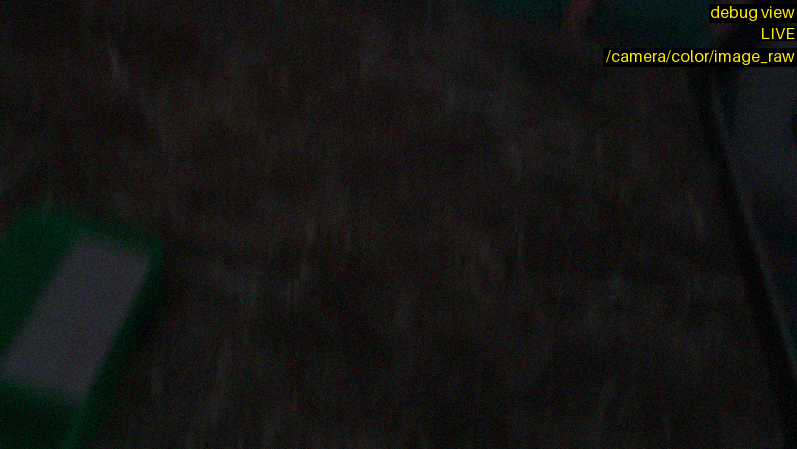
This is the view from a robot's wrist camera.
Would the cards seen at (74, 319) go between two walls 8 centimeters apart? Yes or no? yes
